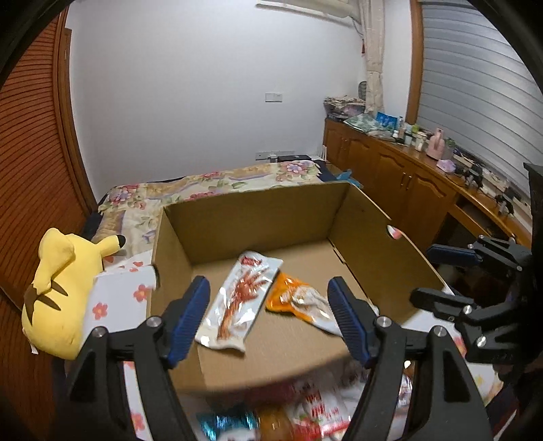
open cardboard box (x, y):
x=255, y=221
the spot at x=342, y=217 camera distance (centimeters):
36
sensor-to-orange-and-white packet near x=299, y=300 distance (centimeters):
28
